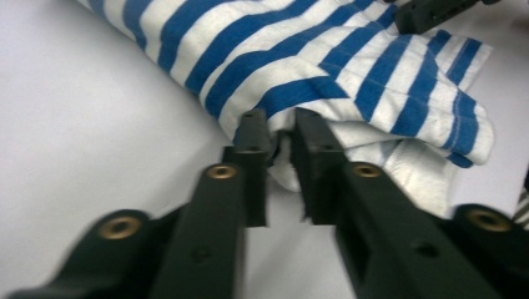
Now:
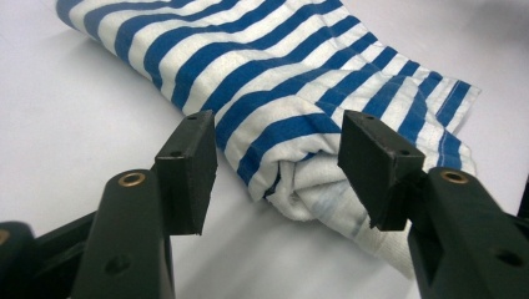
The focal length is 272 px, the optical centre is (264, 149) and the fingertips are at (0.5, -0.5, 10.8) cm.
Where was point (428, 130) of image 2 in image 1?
[441, 90]
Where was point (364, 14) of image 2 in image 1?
out of view
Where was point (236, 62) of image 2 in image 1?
[228, 16]
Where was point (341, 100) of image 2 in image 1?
[346, 61]
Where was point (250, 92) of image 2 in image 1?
[246, 53]
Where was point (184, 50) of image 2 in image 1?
[167, 2]
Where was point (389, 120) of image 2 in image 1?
[398, 81]
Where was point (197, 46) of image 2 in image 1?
out of view
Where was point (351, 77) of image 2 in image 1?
[356, 35]
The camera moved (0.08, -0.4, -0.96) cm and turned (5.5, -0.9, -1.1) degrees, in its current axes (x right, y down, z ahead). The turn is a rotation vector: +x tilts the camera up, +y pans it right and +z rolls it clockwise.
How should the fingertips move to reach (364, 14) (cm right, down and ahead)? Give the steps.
Match in image 1: out of view, so can't triangulate
Depth by eye ≈ 21.7 cm
Right of the camera ≈ 8.1 cm
Down from the camera ≈ -10.9 cm
Offset = (right, down, depth) - fingertips = (8.1, -10.9, 21.7) - (0.5, -0.5, 10.8) = (7.6, -10.4, 10.9) cm
If I closed now, would that point be between the fingertips? no
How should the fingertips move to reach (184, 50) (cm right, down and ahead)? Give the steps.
Match in image 1: (167, 2)
Lens distortion: small
Without the rotation = (167, 2) rotated by (-5.5, 0.9, 1.1) degrees = (178, 33)
Parallax in y = 33 - 50 = -17 px
Pixels from centre = 33 - 149 = -116 px
Depth = (focal length · move down - pixels from centre · move ahead) / parallax = (272 · (-0.4) - (-116) · (-0.96)) / (-17) = (-108.8 - 111.36) / (-17) = -220.16 / (-17) = 13.0 cm
Right of the camera ≈ -3.9 cm
Down from the camera ≈ -4.8 cm
Offset = (right, down, depth) - fingertips = (-3.9, -4.8, 13.0) - (0.5, -0.5, 10.8) = (-4.4, -4.3, 2.2) cm
If I closed now, would that point be between the fingertips? no
